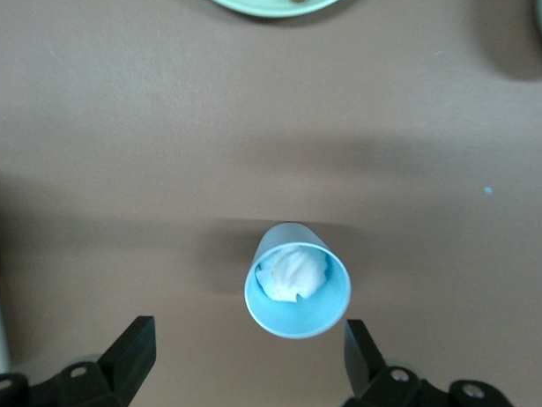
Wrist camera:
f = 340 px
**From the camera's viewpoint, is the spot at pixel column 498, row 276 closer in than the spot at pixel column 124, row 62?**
no

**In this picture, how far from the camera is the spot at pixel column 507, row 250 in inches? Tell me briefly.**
It's 13.0 in away.

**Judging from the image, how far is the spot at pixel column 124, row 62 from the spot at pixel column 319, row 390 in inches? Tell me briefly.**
About 14.7 in, straight-line.

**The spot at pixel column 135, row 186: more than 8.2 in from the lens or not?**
yes

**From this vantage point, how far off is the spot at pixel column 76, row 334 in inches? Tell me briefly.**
That's 13.4 in.

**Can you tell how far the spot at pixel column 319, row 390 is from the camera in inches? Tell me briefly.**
Its depth is about 14.4 in.

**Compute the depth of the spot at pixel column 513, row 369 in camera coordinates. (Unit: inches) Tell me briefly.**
14.4 in or so.

